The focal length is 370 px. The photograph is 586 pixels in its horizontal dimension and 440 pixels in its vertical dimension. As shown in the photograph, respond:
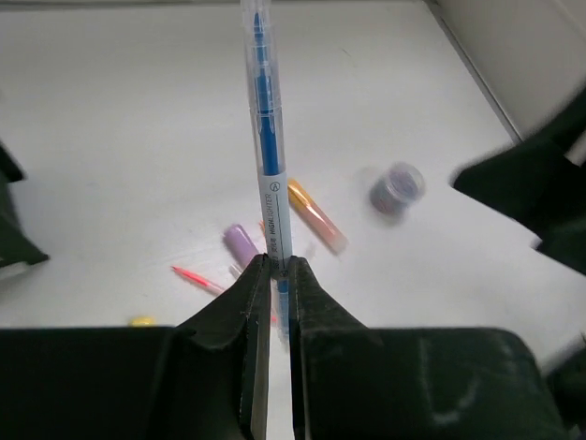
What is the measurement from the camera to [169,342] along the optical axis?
0.035 m

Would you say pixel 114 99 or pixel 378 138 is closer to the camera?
pixel 114 99

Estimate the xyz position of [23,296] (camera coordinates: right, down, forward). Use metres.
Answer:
(-0.271, 0.077, 0.367)

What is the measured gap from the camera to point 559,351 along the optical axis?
0.528 metres

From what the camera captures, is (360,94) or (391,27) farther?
(391,27)

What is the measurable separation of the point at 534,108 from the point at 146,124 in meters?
0.707

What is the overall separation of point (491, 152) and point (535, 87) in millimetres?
178

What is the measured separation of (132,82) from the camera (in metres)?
0.495

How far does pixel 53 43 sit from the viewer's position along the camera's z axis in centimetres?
48.4

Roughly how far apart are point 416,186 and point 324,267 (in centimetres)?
17.1

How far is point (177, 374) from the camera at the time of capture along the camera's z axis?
0.037 m

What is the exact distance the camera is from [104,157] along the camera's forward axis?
0.445 meters

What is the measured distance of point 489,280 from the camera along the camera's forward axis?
1.773ft

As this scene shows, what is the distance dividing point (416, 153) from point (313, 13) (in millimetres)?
313

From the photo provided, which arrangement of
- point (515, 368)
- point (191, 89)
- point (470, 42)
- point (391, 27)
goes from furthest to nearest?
1. point (470, 42)
2. point (391, 27)
3. point (191, 89)
4. point (515, 368)

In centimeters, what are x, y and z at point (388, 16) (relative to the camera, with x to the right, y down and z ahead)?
(18.6, -39.9, 71.3)

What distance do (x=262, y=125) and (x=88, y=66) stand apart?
49.0 centimetres

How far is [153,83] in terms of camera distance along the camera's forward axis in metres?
0.503

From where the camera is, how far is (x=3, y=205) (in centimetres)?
33.3

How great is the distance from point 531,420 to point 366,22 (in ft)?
2.530

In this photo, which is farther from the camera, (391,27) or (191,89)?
(391,27)

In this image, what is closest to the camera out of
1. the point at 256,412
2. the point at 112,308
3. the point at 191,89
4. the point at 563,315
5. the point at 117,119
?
the point at 256,412

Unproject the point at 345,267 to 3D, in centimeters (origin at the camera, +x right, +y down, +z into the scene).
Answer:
(7.0, 6.2, 48.1)
